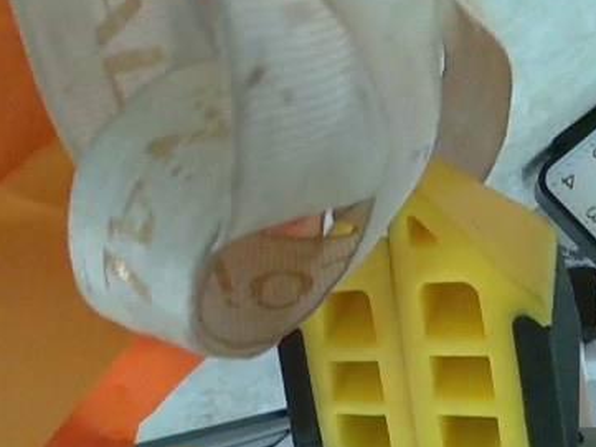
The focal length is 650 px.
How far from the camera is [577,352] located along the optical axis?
129 mm

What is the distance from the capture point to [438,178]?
0.118m

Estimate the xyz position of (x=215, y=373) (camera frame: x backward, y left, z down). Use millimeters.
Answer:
(-408, 52, 95)

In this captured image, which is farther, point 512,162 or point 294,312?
point 512,162

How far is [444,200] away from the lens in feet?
0.373

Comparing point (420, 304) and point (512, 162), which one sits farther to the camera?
point (512, 162)

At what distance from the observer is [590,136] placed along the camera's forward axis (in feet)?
1.482

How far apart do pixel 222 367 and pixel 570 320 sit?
31.1cm

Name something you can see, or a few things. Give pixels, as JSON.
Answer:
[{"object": "ribbon", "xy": [278, 93]}]

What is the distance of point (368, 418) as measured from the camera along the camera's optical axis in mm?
125

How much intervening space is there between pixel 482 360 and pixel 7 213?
0.267 feet

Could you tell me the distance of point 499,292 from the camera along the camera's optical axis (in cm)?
10.7

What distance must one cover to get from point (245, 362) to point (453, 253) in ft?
1.093

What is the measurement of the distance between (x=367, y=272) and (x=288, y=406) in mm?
33

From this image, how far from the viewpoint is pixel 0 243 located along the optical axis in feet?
0.310

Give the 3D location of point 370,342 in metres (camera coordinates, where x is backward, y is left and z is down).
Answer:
(-0.119, -0.013, 0.022)

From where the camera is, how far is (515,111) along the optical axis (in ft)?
1.214

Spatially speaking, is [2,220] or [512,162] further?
[512,162]
